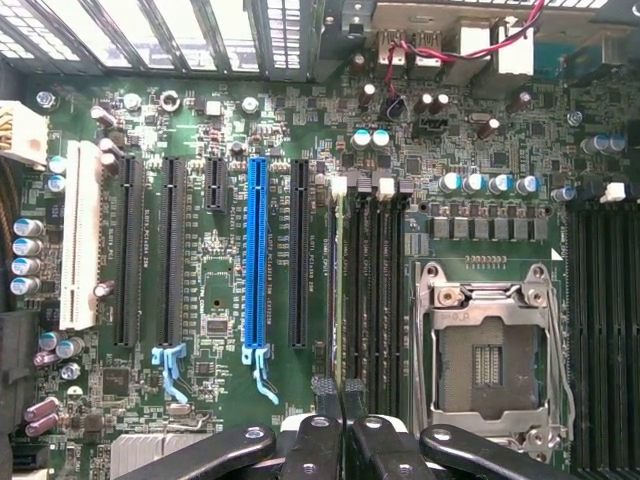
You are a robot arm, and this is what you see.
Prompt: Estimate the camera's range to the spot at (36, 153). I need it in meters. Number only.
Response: 0.183

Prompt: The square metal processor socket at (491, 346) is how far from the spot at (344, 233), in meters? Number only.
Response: 0.093

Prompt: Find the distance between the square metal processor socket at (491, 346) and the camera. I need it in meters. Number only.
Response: 0.197

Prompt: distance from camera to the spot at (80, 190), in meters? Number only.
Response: 0.180

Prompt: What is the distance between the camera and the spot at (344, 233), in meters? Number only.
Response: 0.195

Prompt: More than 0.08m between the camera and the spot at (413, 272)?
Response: yes

